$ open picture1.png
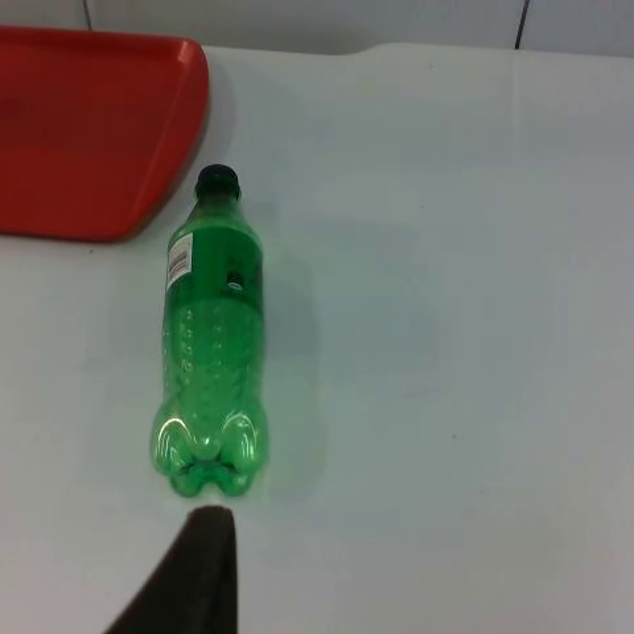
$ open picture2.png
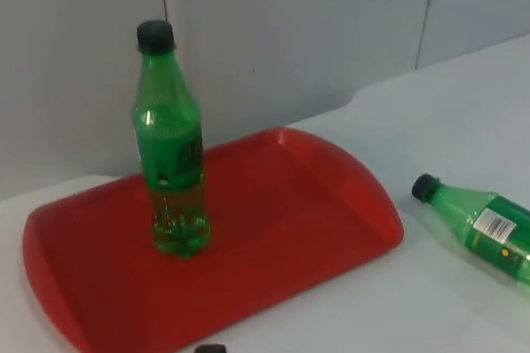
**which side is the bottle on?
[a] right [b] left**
b

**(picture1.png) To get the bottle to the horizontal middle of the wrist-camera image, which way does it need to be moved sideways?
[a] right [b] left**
a

